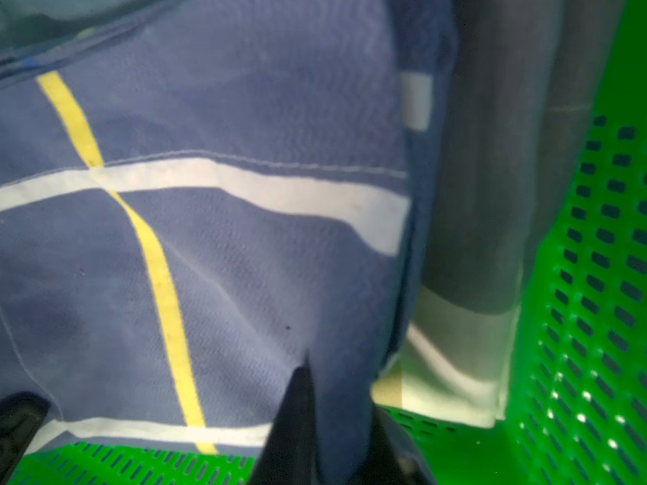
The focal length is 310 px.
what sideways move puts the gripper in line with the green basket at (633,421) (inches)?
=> 3.5 right
